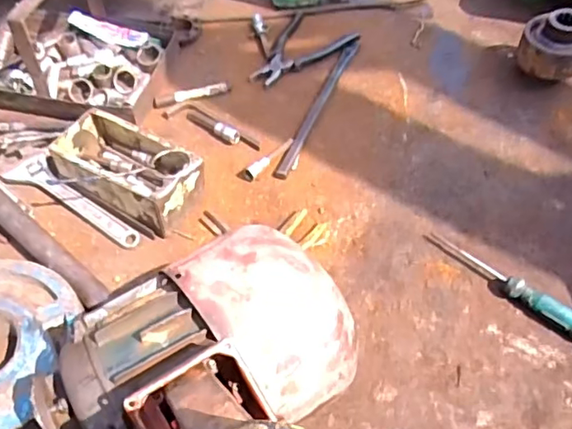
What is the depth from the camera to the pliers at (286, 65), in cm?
97.9
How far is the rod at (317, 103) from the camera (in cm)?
91.4
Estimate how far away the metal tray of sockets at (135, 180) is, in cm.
81.8
